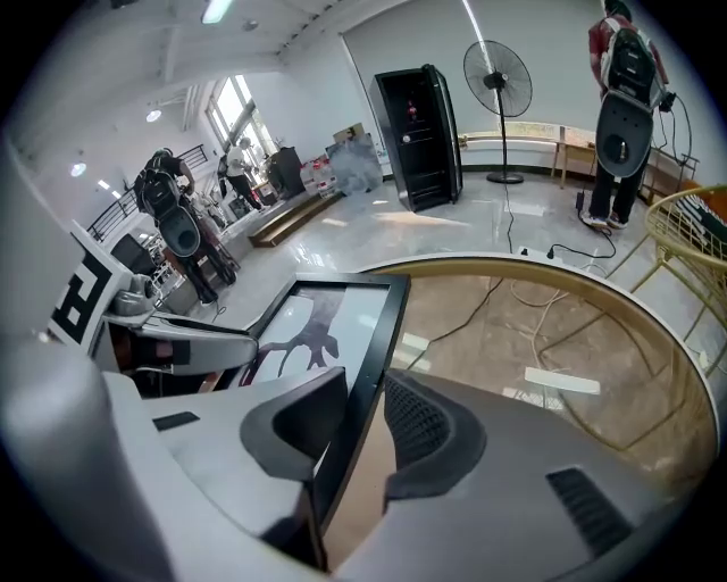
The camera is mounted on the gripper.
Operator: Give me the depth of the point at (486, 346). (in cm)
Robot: 47.8 cm
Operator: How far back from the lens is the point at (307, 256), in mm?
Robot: 1371 mm
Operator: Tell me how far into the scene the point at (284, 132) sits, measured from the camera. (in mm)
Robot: 2650 mm
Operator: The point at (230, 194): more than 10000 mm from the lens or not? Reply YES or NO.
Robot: NO
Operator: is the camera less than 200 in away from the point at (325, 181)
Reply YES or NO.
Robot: YES
